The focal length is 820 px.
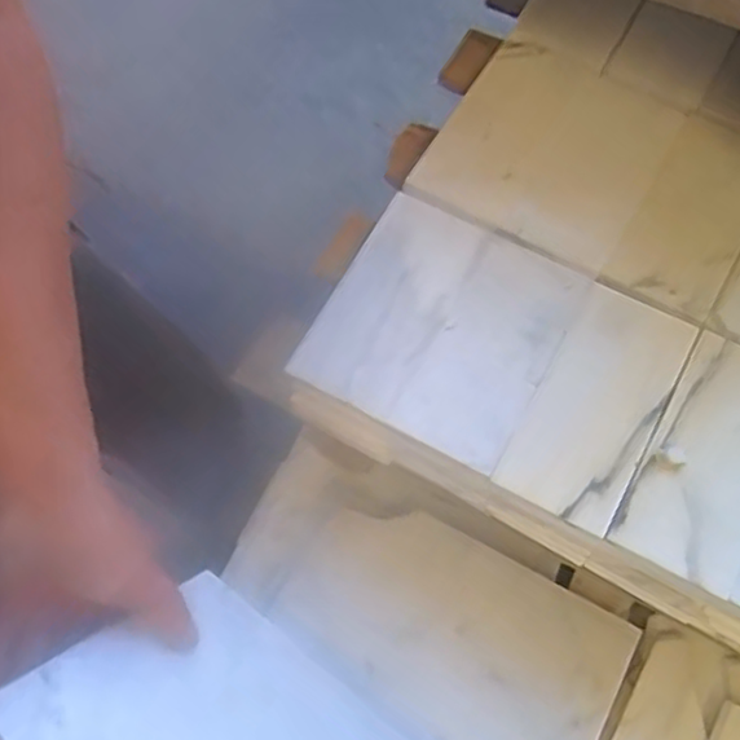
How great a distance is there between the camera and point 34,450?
436 mm

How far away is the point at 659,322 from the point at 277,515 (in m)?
0.320

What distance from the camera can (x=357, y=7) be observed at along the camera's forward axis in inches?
71.44

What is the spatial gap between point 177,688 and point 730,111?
1.676ft

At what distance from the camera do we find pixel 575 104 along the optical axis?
606 mm

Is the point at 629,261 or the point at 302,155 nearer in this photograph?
the point at 629,261

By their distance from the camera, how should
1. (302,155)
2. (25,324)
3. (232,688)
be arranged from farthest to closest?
(302,155) > (232,688) > (25,324)

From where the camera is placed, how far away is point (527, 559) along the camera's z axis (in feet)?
1.984

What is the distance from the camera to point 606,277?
1.737 feet

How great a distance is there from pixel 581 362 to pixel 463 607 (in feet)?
0.670

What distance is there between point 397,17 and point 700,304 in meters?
1.436

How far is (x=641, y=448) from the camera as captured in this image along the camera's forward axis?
1.597 ft

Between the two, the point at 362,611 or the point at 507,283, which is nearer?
the point at 507,283

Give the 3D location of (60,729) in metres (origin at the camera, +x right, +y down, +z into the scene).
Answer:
(-0.143, 0.168, 0.413)

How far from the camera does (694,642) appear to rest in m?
0.562

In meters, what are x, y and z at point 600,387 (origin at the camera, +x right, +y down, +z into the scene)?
(0.146, 0.011, 0.503)

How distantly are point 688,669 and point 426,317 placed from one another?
306 millimetres

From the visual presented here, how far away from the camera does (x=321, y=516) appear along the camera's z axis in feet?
2.100

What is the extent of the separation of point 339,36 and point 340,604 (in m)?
1.529

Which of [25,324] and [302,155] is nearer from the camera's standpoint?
[25,324]

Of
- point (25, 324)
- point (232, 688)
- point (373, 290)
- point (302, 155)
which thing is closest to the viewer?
point (25, 324)

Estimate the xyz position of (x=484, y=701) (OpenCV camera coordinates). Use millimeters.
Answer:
(80, 226, 563)

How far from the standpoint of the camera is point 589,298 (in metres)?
0.529
